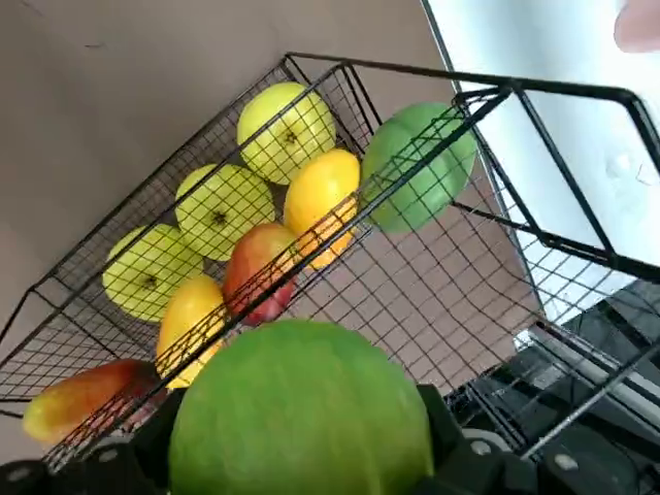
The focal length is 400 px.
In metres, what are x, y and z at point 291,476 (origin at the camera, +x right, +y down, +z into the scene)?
(-0.009, 0.052, 0.091)

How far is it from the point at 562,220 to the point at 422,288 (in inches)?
9.76

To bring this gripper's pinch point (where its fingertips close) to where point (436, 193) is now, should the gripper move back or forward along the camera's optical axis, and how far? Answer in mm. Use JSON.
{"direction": "forward", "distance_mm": 114}

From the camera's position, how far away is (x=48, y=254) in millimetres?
493

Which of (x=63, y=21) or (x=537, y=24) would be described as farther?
(x=537, y=24)

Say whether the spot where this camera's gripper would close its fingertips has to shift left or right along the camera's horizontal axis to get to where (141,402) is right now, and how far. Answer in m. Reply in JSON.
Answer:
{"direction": "left", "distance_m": 0.087}

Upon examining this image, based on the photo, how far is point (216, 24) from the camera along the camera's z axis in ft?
1.525

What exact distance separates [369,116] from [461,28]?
0.556 feet

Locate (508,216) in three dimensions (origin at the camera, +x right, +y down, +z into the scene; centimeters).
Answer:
(26.9, -5.0, 60.2)

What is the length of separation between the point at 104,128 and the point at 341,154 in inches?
12.68

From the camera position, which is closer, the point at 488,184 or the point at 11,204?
the point at 11,204

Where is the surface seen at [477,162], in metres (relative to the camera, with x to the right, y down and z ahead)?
(0.210, -0.124, 0.570)

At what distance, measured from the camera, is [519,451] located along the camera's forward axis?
0.139 meters

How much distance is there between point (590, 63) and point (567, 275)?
32.4 centimetres

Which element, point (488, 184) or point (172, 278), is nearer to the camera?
point (172, 278)

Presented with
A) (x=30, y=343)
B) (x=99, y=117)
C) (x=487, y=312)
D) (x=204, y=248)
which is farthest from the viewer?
(x=487, y=312)

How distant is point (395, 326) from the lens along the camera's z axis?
61.4 cm

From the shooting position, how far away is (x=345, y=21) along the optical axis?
490 millimetres

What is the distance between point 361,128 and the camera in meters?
0.511

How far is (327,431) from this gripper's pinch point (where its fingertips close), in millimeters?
60

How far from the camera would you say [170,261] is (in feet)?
1.424

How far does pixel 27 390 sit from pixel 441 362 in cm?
59.7

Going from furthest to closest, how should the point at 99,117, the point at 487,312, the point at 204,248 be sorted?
the point at 487,312 > the point at 99,117 > the point at 204,248

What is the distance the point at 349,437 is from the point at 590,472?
0.054 meters

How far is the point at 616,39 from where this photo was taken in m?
0.565

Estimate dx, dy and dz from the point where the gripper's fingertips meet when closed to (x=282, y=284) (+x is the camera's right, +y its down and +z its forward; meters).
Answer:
(-0.012, -0.040, 0.008)

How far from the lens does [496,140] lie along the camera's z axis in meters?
0.568
